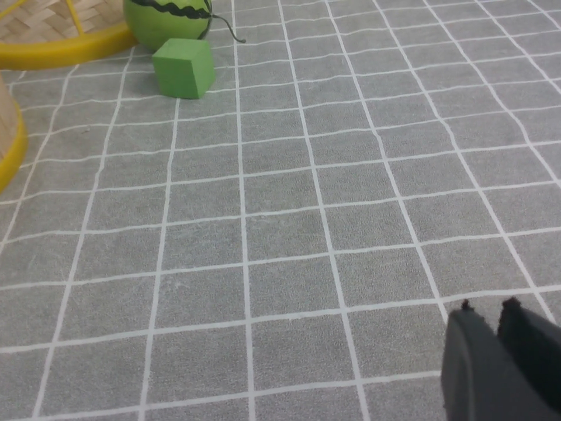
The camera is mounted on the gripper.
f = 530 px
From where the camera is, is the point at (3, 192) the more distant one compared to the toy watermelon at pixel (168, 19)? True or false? False.
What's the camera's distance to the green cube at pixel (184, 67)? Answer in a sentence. It's about 16.4 inches away.
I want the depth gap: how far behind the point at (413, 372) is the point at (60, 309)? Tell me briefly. Something like 1.6 inches.
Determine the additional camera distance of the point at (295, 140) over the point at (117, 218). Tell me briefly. By about 2.0 inches.
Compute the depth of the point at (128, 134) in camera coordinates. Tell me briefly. Depth: 15.9 inches.
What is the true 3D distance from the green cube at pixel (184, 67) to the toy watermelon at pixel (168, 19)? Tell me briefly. Best guess: 2.7 inches.
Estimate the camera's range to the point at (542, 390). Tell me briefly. Somewhere near 3.3 inches.
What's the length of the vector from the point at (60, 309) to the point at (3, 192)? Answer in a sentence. The distance is about 4.9 inches.
